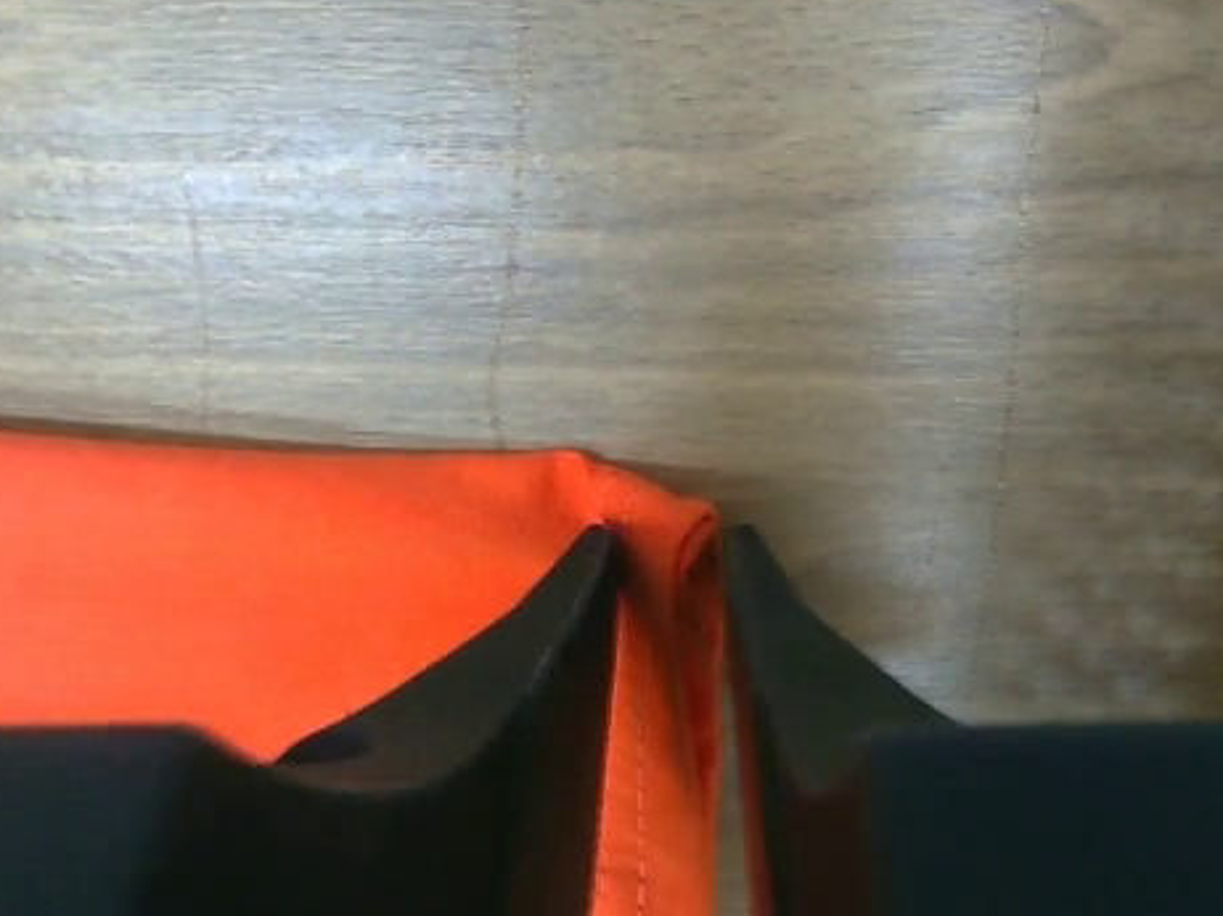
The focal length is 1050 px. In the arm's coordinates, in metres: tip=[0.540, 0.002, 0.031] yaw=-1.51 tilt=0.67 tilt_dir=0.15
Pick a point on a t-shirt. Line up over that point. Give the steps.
T-shirt: pixel (173, 567)
Where the gripper would land: (671, 546)
Error right in the image: about -0.077 m
Error up in the image: about -0.005 m
Image right, in the arm's axes = (cos(yaw), sin(yaw)) = (cos(-1.51), sin(-1.51)) = (0.061, -0.998)
Image up, in the arm's axes = (-sin(yaw), cos(yaw)) = (0.998, 0.061)
Move = error right * image right + error up * image up = -0.077 * (0.061, -0.998) + (-0.005) * (0.998, 0.061) = (-0.010, 0.077) m
Goal = tip + move = (0.540, 0.002) + (-0.010, 0.077) = (0.530, 0.079) m
Distance to move = sqrt((-0.010)^2 + 0.077^2) = 0.078 m
Lined up before moving (within 0.02 m)? 0.078 >= 0.02, so no
